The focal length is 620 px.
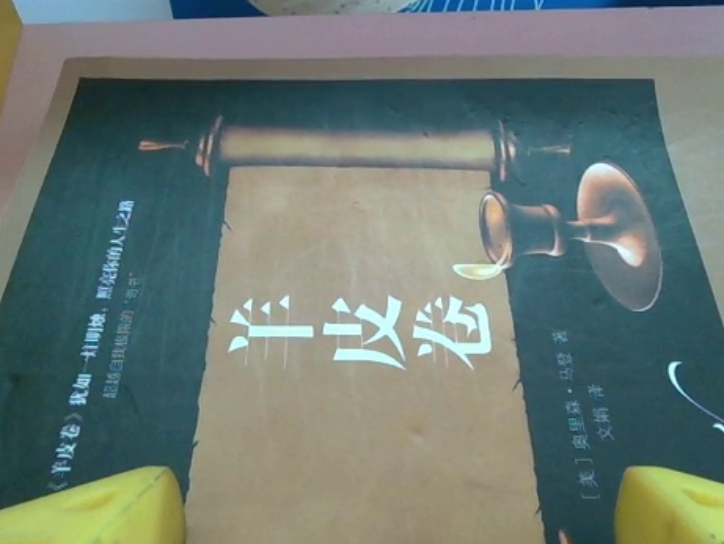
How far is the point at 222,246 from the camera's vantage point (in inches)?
4.99

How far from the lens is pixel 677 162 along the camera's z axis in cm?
13.8

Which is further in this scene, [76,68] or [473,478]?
[76,68]

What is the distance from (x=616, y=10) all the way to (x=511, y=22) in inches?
1.55

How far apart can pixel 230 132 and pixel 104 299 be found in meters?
0.05

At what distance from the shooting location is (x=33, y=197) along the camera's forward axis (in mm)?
133

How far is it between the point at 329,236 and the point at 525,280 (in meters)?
0.04

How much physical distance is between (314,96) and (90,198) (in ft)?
0.19

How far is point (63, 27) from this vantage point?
0.619 feet

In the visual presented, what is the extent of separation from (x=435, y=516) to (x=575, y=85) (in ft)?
0.37

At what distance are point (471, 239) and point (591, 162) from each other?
0.121 feet

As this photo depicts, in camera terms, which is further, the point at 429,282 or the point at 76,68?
the point at 76,68

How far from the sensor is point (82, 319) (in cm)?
11.6

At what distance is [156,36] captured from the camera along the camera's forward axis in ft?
0.62

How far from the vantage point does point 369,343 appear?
4.44 inches

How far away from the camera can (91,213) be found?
0.427 ft

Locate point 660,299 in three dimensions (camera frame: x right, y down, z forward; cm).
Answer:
(6.0, 0.6, 12.1)

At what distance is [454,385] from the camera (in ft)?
0.36

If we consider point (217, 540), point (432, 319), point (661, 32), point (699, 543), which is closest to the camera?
point (699, 543)

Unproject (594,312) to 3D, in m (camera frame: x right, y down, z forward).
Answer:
(0.046, 0.008, 0.119)

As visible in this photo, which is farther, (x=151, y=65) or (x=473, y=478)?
(x=151, y=65)

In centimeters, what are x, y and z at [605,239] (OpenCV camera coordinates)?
(5.1, -0.7, 12.8)

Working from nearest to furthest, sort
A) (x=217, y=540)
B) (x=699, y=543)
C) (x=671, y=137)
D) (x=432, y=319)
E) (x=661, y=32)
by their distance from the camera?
(x=699, y=543), (x=217, y=540), (x=432, y=319), (x=671, y=137), (x=661, y=32)
